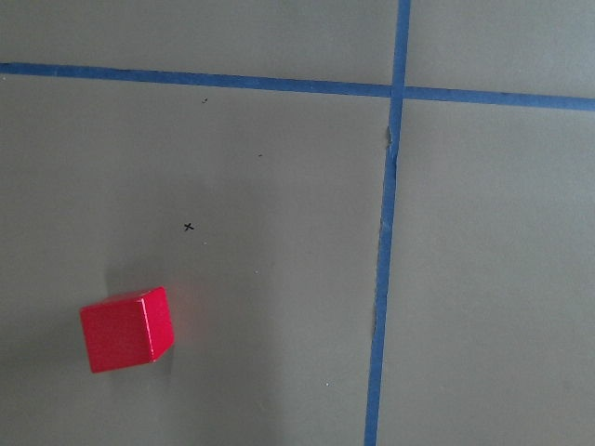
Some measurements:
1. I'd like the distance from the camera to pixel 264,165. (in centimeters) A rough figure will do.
I'd estimate 36 centimeters.
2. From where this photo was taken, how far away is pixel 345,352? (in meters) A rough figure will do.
The depth is 0.36 meters.
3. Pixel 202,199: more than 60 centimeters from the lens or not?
No
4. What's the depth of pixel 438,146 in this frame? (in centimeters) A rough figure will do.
35 centimeters, roughly.
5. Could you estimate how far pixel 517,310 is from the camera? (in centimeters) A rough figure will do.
It's about 36 centimeters away.
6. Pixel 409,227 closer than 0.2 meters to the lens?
No
